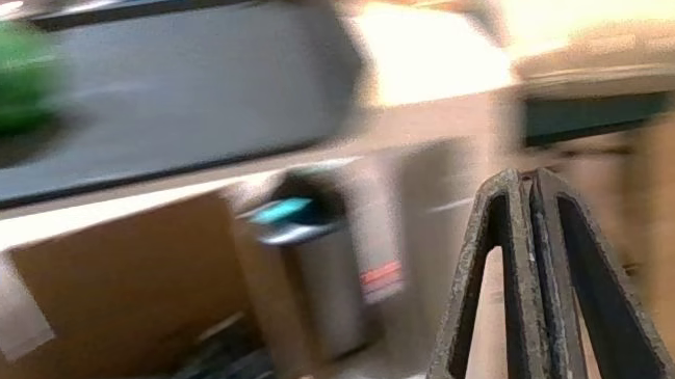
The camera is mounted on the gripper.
More than 1.6 meters between the camera and point (113, 1)? Write 1 for yes and 0 for no. -> 0
Guess how far the small bin near (312, 271) is from the lens. -> Around 1.178 meters.
How far is point (146, 145) located from the small bin near (312, 271)? -> It comes to 0.737 meters.
What's the distance to point (519, 60) from the camera position? -> Depth: 0.778 meters.
Which would the camera see as farther away: point (665, 274) or point (146, 145)? -> Point (665, 274) is more distant.
Which is closer: point (331, 66), point (231, 272)? -> Pretty sure it's point (331, 66).
How far is point (268, 317) from where the picture was taken? -> I'd estimate 1.262 meters.
